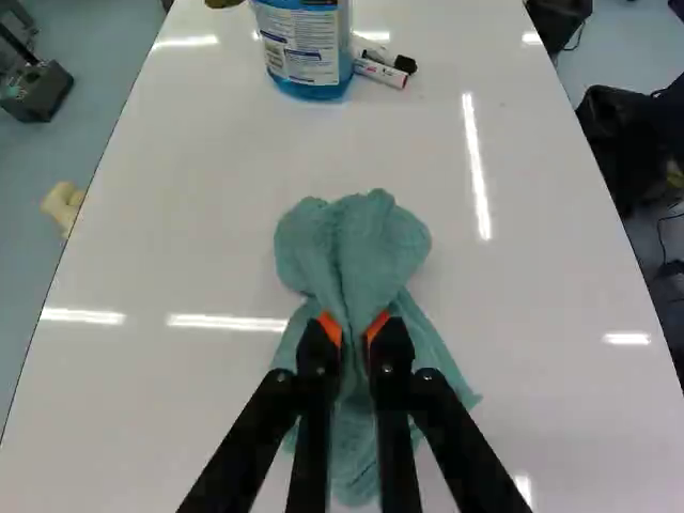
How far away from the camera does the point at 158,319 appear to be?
0.785 feet

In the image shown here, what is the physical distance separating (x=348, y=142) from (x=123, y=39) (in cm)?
247.7

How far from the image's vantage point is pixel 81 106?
1422 millimetres

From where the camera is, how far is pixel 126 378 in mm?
221

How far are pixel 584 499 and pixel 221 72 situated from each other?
61.3 cm

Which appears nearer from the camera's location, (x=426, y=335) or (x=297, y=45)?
(x=426, y=335)

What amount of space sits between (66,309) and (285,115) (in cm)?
32.1

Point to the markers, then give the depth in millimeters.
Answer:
(382, 72), 341 millimeters

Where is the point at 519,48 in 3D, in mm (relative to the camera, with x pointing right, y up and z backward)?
(256, 332, -378)

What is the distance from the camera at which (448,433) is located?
9.8 centimetres

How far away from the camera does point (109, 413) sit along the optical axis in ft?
0.692

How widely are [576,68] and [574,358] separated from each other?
2168mm

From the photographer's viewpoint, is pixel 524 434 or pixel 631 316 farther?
pixel 631 316

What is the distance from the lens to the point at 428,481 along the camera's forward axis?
0.640ft

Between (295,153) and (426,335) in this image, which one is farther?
(295,153)

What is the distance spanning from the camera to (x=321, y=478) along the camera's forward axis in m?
0.084

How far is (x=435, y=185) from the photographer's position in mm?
292

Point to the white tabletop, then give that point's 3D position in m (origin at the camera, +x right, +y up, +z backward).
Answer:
[193,213], at (-0.173, 0.059, -0.279)

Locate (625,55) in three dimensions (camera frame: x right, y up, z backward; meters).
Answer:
(1.817, 1.404, -1.581)
